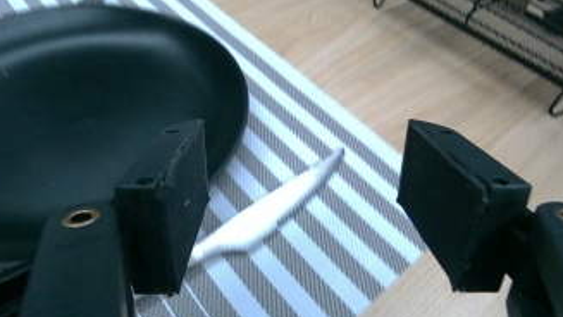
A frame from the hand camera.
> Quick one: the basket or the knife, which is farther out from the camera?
basket
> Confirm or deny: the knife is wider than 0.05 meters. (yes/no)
No
